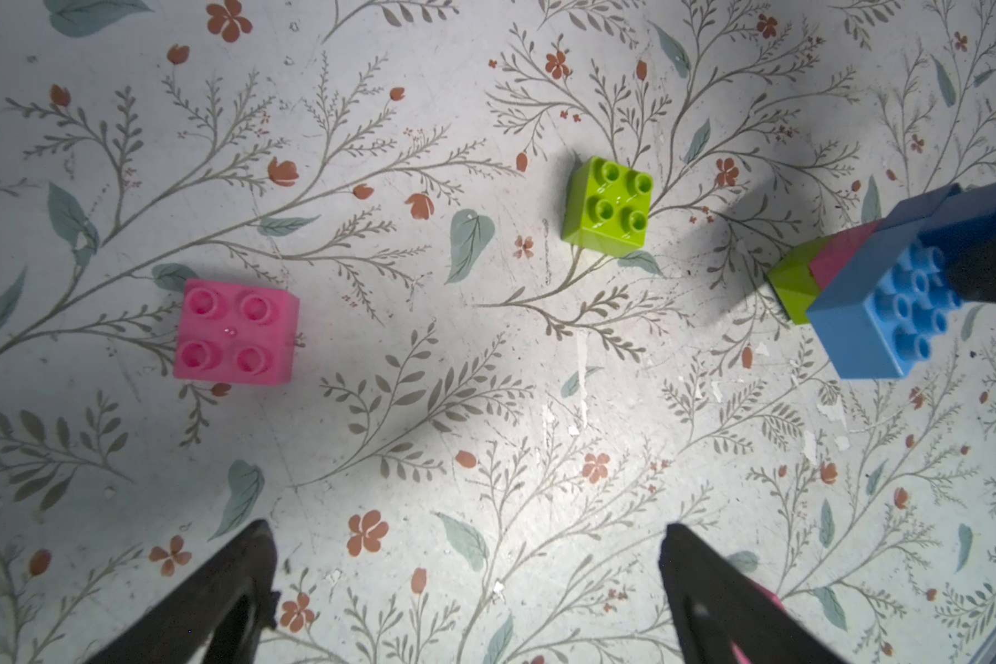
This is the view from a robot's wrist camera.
Horizontally in the image, the lime green brick @ (610, 192) is, relative to the long light-blue lego brick @ (876, 316), to the left.
The gripper is, relative to the pink brick @ (238, 328) in this image, on the right.
The answer for where the long light-blue lego brick @ (876, 316) is vertically in the image relative to the lime green brick @ (610, 192) is down.
